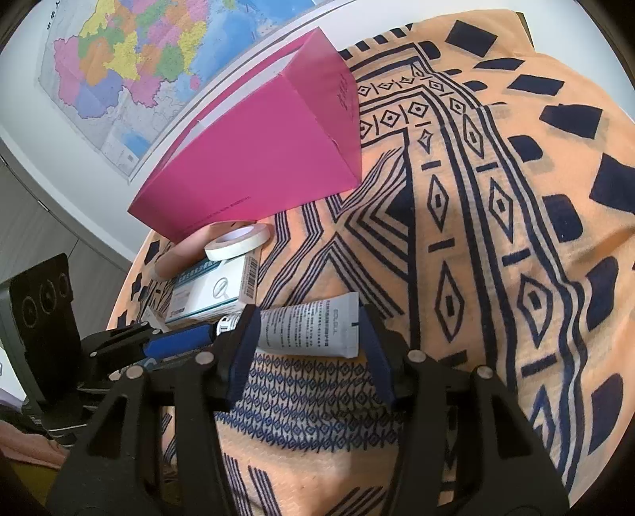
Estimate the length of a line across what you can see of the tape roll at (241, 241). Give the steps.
Actual span ~ 5.8 cm
Edges: (205, 254), (270, 230)
Span in pixels = sqrt((270 - 205)**2 + (254 - 230)**2) = 69 px
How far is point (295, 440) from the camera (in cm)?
10.2
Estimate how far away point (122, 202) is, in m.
0.784
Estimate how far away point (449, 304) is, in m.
0.101
